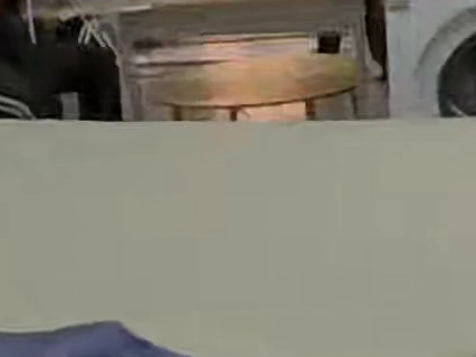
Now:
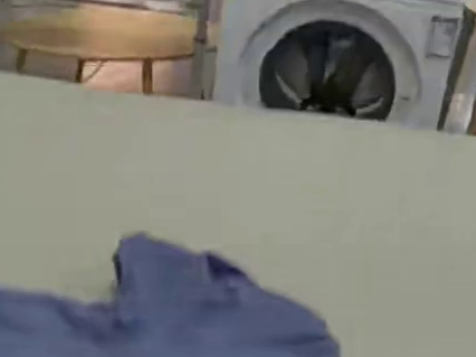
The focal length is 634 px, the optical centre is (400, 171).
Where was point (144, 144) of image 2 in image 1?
[369, 166]
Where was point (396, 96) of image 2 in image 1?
out of view
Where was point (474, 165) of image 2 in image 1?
out of view
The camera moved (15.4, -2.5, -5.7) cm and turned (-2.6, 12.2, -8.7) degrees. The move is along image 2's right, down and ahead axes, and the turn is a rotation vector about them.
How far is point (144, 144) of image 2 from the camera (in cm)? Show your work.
Match in image 1: (369, 166)
Lens distortion: too large to triangulate
Depth ≈ 84.6 cm
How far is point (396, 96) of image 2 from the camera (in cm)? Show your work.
Match in image 1: out of view, so can't triangulate
Depth ≈ 162.4 cm
